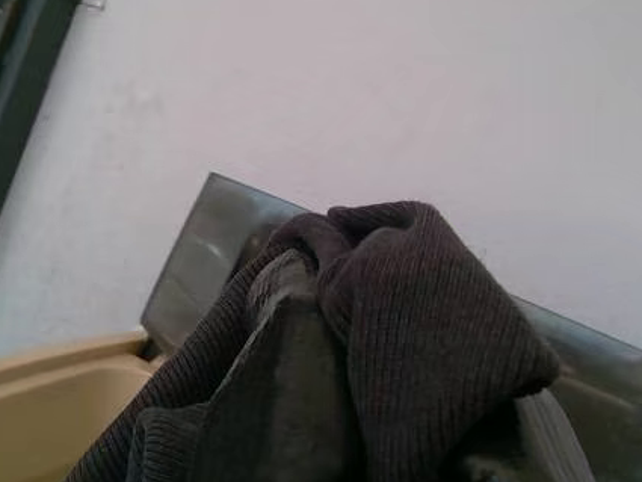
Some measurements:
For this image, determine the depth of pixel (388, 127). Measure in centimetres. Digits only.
56.2

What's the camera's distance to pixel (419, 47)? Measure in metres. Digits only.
0.549

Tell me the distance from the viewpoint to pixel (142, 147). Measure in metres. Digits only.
0.680

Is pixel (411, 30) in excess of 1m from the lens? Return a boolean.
False

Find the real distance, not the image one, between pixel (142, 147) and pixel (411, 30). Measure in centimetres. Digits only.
32.0

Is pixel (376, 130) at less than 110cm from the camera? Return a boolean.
True

